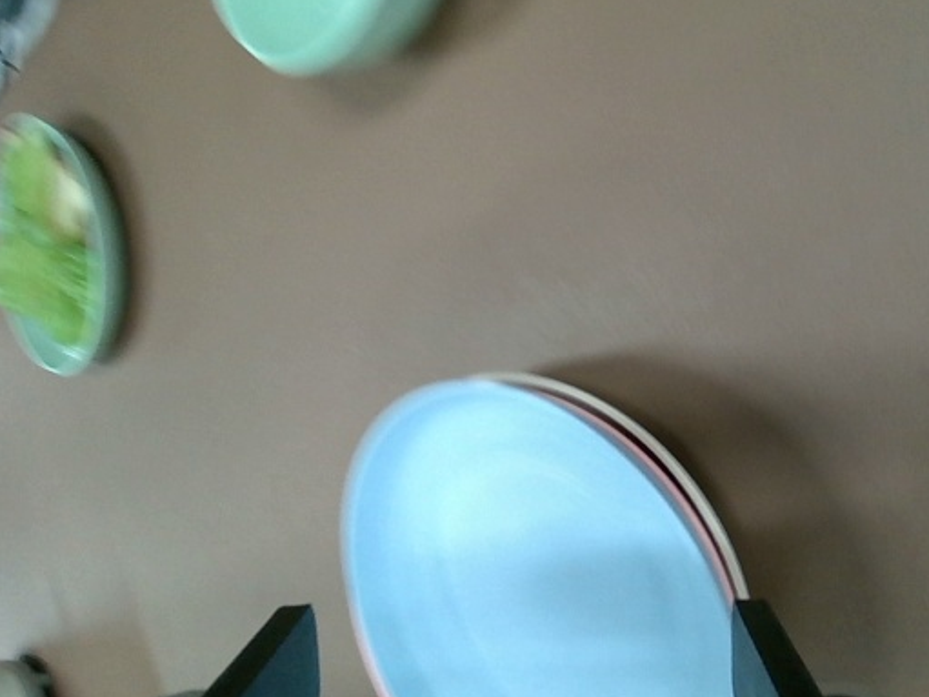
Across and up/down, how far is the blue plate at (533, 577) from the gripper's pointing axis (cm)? The gripper should go 0.4 cm to the left and 4.6 cm down.
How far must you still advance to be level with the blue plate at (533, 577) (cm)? It's 12.5 cm.
